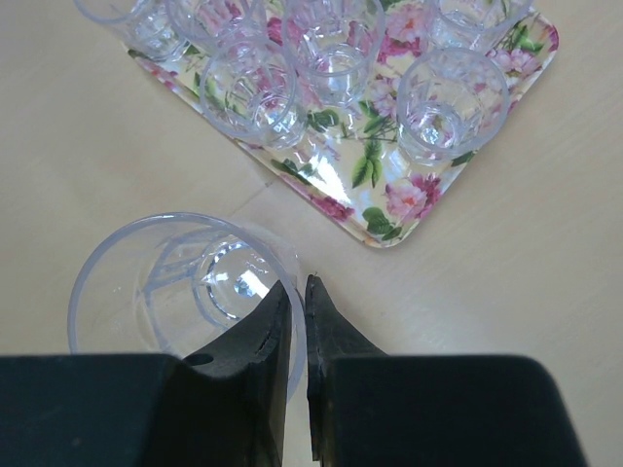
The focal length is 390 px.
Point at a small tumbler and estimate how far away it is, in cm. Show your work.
Location: (453, 92)
Edge pixels: (399, 108), (508, 103)
Size in pixels = sqrt((508 - 399)^2 + (108 - 103)^2) = 109 px
Real size: about 8.1 cm
Depth = focal length * real size / size in pixels = 390 * 8.1 / 109 = 29.0 cm
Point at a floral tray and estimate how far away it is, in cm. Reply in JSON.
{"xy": [347, 167], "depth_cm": 30.0}
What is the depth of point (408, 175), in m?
0.294
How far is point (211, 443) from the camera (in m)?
0.044
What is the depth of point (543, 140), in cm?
28.6
